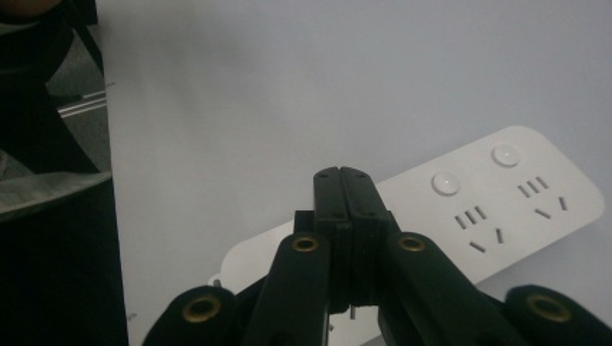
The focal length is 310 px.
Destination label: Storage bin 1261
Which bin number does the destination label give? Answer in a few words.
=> Bin 1261
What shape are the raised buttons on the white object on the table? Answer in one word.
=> Round
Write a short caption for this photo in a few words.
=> Robot gripper above a power strip
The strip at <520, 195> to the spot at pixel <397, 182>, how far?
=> about 6.7 centimetres
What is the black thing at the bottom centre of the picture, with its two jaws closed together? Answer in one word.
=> Gripper
